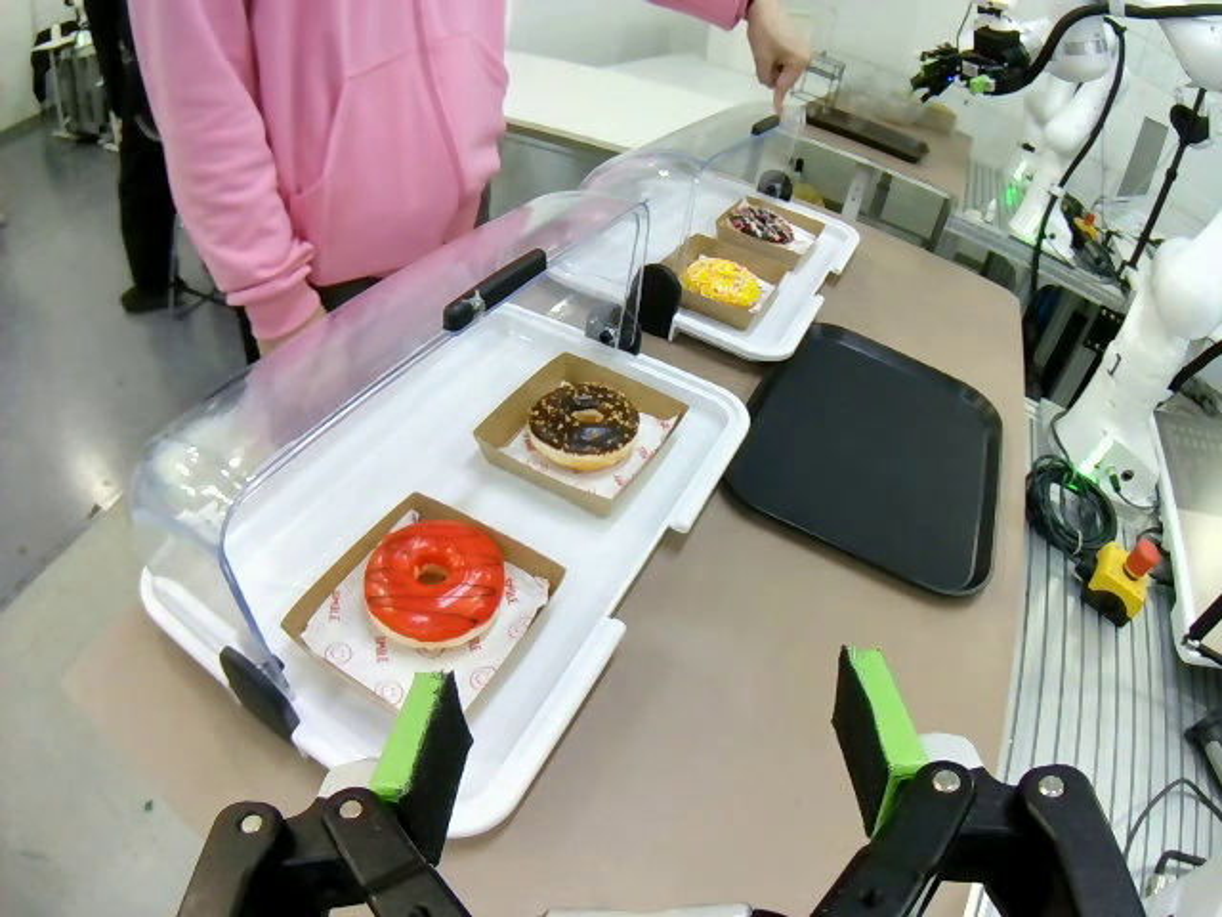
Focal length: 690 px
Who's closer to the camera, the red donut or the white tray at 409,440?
The red donut.
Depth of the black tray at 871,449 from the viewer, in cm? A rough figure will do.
63 centimeters.
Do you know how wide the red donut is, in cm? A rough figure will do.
9 centimeters.
